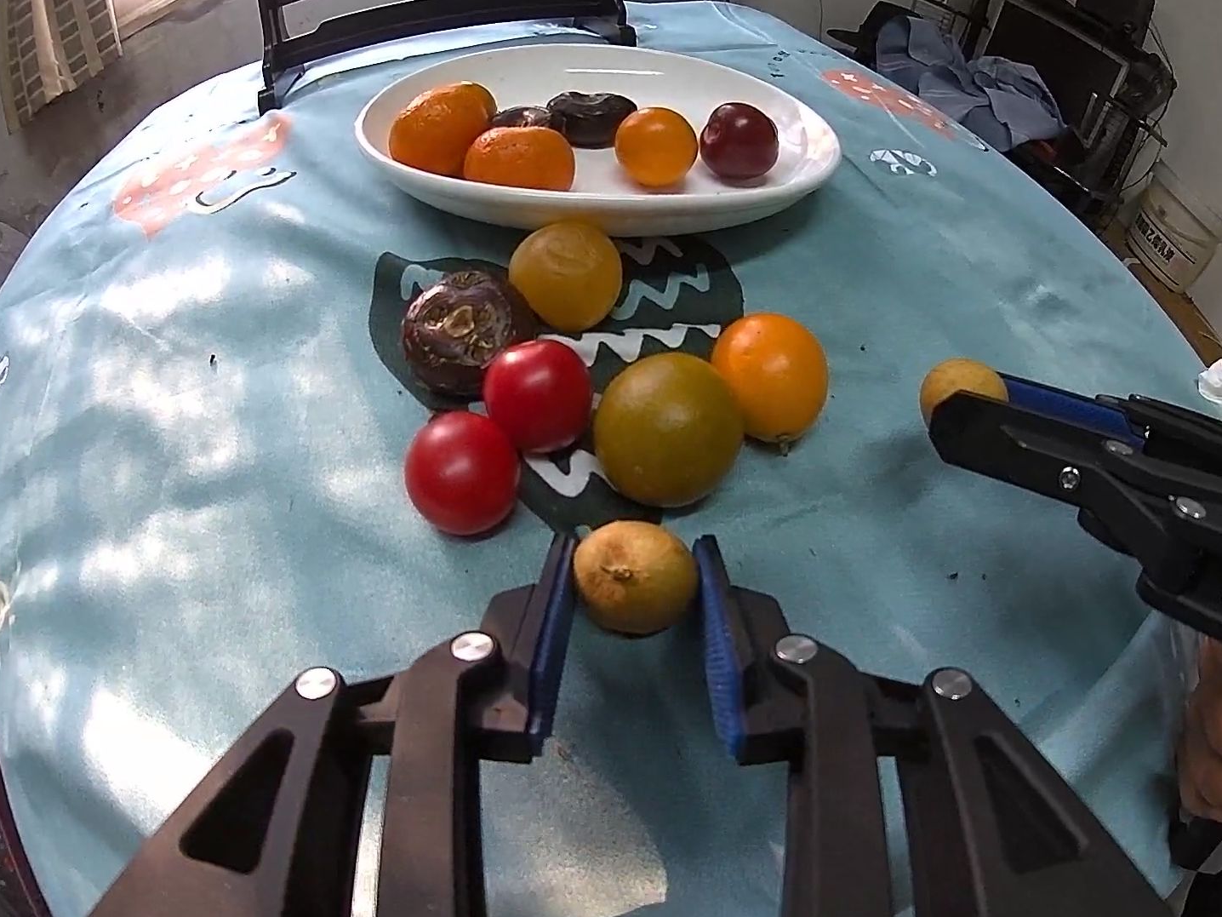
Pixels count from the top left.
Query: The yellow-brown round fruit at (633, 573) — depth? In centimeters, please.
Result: 10.4
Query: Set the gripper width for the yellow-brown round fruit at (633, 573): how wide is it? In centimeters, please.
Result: 2.5
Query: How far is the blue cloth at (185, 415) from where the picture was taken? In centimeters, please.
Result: 14.0
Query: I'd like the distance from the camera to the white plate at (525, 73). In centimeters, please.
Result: 30.2
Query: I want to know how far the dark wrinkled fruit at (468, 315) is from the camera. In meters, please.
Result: 0.153
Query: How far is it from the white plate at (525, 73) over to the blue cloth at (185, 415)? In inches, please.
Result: 11.8
